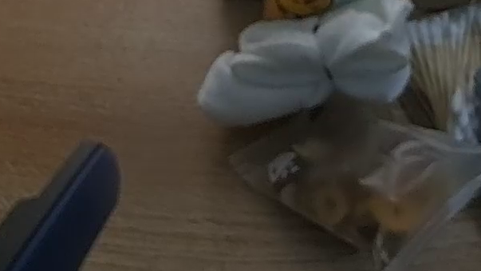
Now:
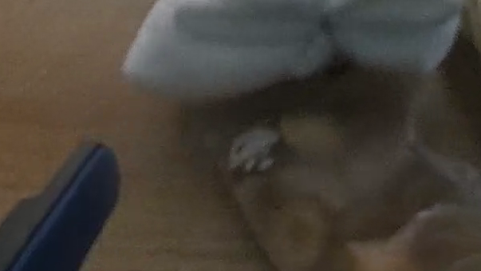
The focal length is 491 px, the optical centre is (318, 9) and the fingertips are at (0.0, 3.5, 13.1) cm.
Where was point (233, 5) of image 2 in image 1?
[270, 63]
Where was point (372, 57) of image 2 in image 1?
[356, 93]
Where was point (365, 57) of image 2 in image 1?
[352, 93]
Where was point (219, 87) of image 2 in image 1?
[261, 114]
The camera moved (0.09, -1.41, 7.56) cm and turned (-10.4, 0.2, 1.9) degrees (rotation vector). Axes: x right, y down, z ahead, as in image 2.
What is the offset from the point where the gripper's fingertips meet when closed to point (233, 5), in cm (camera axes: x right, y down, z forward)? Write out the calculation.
Match in image 1: (270, 63)
Lens distortion: small
Corrected for the turn = (270, 63) rotated by (10.4, -0.2, -1.9) degrees = (269, -25)
Parallax in x = 269 - 233 = 36 px
Pixels from centre = 269 - 318 = -49 px
Depth = (focal length × move right - pixels from centre × move ahead) / parallax = (491 × 0.09 - (-49) × 7.56) / 36 = (44.19 - (-370.44)) / 36 = 414.63 / 36 = 11.5 cm
Right of the camera = (x - centre x) × depth / focal length = (233 - 318) × 11.5 / 491 = -2.0 cm
Down from the camera = (y - centre y) × depth / focal length = (5 - 9) × 11.5 / 491 = -0.1 cm
From the fingertips = (right, down, depth) - fingertips = (-2.0, -0.1, 11.5) - (0.0, 3.5, 13.1) = (-2.0, -3.6, -1.6) cm
Would closing now pinch that exact spot? no
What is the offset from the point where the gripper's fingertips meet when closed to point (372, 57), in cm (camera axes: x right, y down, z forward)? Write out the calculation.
Match in image 1: (356, 93)
Lens distortion: small
Corrected for the turn = (356, 93) rotated by (10.4, -0.2, -1.9) degrees = (355, 2)
Parallax in y = 2 - 57 = -55 px
Pixels from centre = 2 - 9 = -7 px
Depth = (focal length × move down - pixels from centre × move ahead) / parallax = (491 × (-1.41) - (-7) × 7.56) / (-55) = (-692.31 - (-52.92)) / (-55) = -639.39 / (-55) = 11.6 cm
Right of the camera = (x - centre x) × depth / focal length = (372 - 318) × 11.6 / 491 = 1.3 cm
Down from the camera = (y - centre y) × depth / focal length = (57 - 9) × 11.6 / 491 = 1.1 cm
From the fingertips = (right, down, depth) - fingertips = (1.3, 1.1, 11.6) - (0.0, 3.5, 13.1) = (1.3, -2.4, -1.5) cm
Would closing now pinch that exact spot? no
